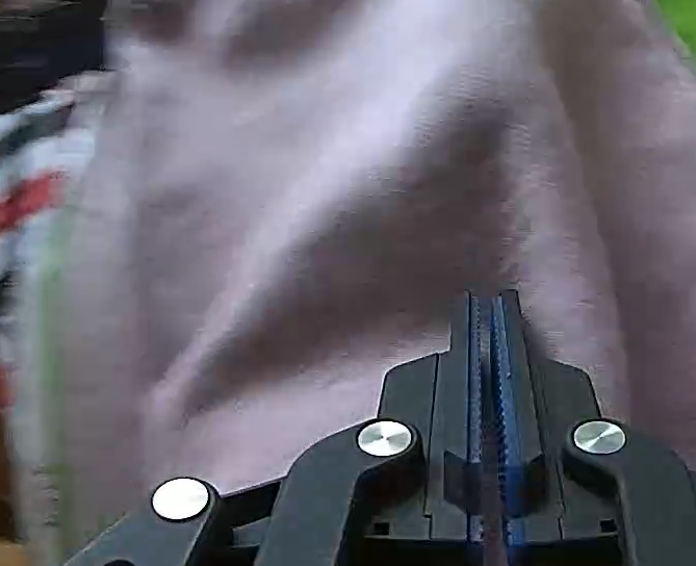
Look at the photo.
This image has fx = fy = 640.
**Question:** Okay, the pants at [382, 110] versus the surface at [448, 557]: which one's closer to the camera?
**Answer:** the surface at [448, 557]

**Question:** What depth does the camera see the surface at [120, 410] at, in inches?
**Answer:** 7.5 inches

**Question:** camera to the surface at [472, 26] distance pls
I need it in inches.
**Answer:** 5.6 inches

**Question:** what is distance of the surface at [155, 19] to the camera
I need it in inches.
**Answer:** 9.5 inches

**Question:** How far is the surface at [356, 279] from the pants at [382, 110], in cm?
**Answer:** 4.2 centimeters

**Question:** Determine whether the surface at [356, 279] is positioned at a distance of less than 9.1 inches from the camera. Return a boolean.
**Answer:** true

